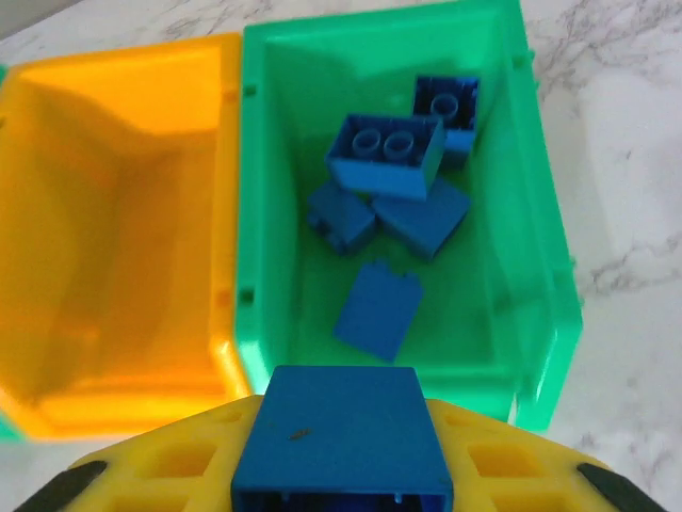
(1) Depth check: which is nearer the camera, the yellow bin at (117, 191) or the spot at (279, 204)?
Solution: Closer: the spot at (279, 204)
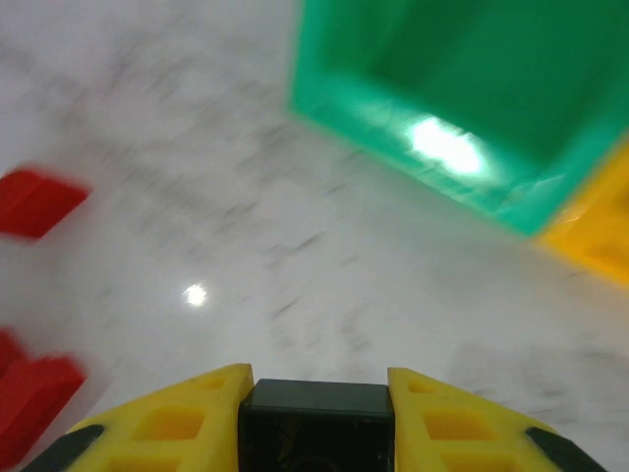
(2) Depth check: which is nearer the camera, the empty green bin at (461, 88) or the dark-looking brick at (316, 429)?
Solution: Closer: the dark-looking brick
